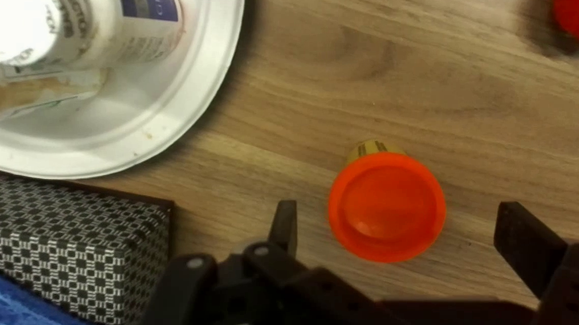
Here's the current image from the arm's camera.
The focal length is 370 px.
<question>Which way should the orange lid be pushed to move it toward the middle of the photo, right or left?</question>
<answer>left</answer>
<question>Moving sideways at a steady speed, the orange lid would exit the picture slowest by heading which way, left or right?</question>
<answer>left</answer>
